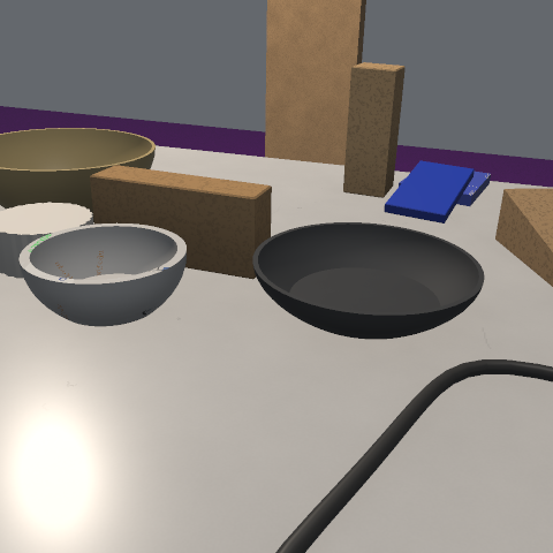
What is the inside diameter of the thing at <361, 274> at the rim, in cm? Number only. 10.1
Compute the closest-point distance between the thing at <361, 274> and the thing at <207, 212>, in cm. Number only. 0.5
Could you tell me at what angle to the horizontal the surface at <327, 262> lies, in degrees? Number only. 38
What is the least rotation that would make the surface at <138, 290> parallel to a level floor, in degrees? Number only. 80
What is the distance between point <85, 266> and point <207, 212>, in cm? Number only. 6.3
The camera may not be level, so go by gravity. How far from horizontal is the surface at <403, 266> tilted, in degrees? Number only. 39
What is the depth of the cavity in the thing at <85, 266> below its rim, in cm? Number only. 2.1
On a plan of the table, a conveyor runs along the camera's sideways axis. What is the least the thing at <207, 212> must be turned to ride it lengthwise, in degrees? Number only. 20
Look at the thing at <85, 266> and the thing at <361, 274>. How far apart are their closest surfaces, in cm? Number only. 2.9
